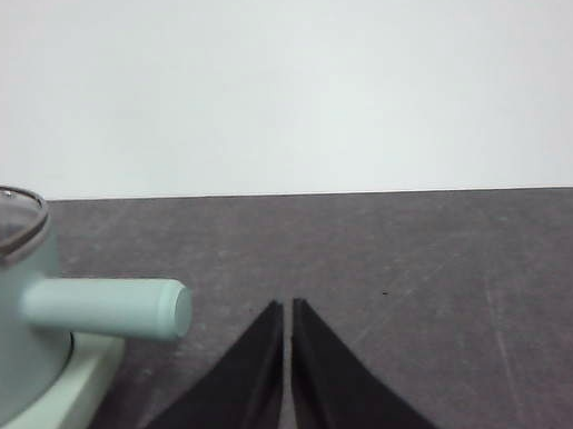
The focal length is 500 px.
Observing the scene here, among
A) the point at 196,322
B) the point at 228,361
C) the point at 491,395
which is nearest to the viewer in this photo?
the point at 228,361

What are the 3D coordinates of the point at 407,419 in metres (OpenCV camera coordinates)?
(0.018, 0.030, 0.074)

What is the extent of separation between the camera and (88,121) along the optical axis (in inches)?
28.83

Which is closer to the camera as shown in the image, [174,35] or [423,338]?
[423,338]

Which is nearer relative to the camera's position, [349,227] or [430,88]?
[349,227]

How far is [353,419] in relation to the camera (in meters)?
0.074

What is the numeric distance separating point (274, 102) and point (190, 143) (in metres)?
0.139

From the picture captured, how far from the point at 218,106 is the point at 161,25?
13.1 centimetres

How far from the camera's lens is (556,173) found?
73.0 centimetres

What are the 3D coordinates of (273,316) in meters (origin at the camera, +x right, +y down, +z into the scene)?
(-0.003, 0.023, 0.112)

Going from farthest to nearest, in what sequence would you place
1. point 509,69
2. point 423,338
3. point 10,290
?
point 509,69
point 423,338
point 10,290

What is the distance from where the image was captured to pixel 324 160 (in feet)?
2.422

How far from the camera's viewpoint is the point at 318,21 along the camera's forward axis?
668 millimetres

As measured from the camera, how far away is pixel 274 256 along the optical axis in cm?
56.5

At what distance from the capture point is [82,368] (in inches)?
12.09

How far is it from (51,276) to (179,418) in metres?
0.245

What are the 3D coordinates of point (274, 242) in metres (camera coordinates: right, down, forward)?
(-0.015, 0.034, 0.598)

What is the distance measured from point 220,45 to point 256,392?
2.174ft

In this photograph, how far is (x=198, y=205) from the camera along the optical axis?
0.735 m

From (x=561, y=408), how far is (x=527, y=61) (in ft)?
1.628

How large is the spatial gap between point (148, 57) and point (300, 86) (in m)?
0.217

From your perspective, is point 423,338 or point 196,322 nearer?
point 423,338

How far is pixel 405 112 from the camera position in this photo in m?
0.707
